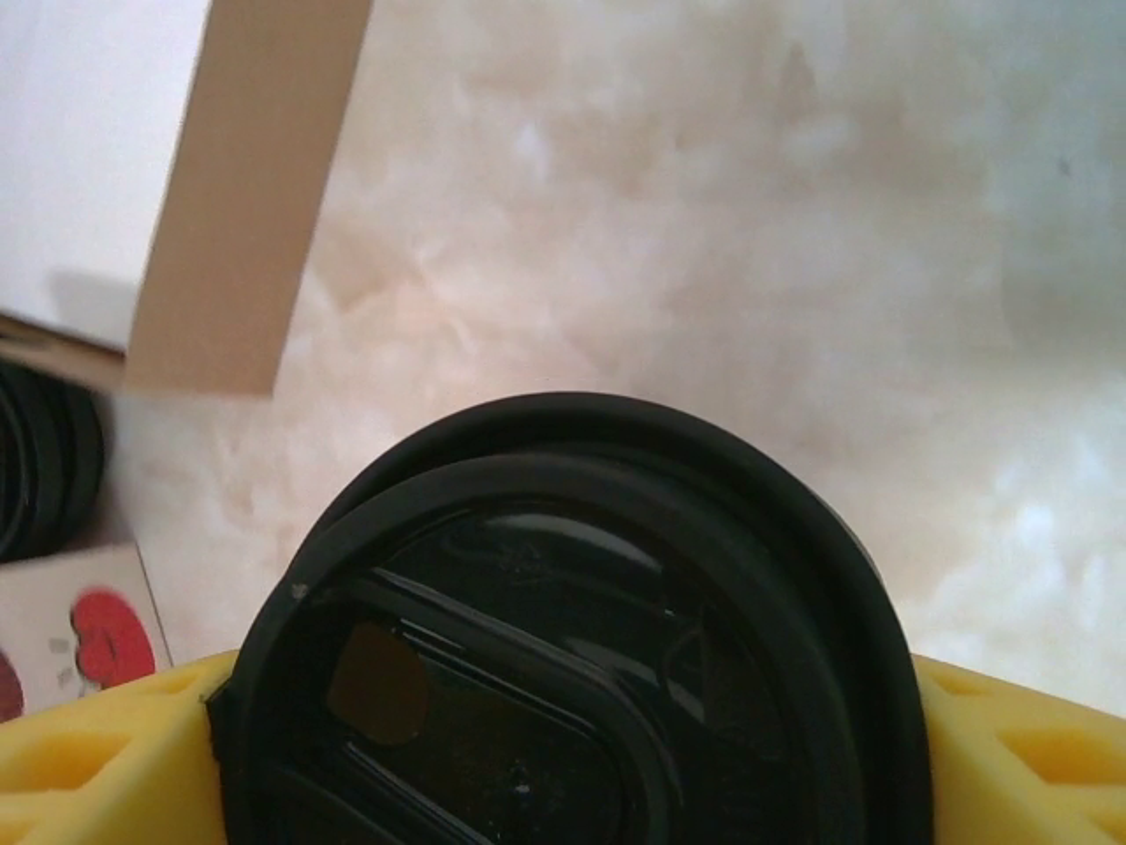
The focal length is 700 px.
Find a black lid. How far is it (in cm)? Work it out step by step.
Position in the image: (576, 620)
Edges: (257, 621), (894, 617)
Size in pixels = sqrt((894 - 257)**2 + (621 - 617)**2) = 637 px
True size ~ 7.1 cm
Distance from the camera = focal length * true size / size in pixels = 700 * 7.1 / 637 = 7.8 cm
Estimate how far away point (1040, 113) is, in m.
0.167
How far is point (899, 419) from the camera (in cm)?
17.6
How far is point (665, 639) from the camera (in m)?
0.072
